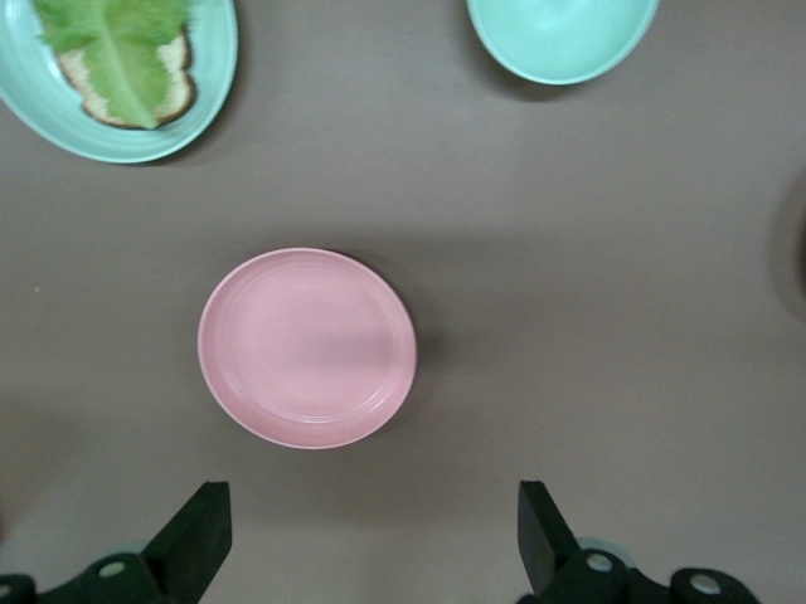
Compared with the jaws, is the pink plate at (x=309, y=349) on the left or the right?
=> Horizontally, the pink plate at (x=309, y=349) is offset from the gripper to the left.
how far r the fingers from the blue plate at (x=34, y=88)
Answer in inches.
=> Right now, the blue plate at (x=34, y=88) is 17.1 in from the gripper tips.
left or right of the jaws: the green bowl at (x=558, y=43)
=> Measured against the claw, the green bowl at (x=558, y=43) lies right.
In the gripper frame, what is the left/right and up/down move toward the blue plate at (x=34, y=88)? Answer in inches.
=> The sideways and vertical offset from the gripper's axis to the blue plate at (x=34, y=88) is 11.3 in left and 8.5 in up.
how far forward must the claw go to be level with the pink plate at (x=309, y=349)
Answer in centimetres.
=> Only counting the approach direction, the pink plate at (x=309, y=349) is forward of the fingertip plane by 30.4 cm.
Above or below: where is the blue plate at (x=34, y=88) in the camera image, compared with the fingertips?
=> In the camera image, the blue plate at (x=34, y=88) is above the fingertips.
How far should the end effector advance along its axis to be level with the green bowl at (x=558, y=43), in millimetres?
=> Along the gripper's pointing direction, the green bowl at (x=558, y=43) lies ahead of the fingertips by 241 mm.
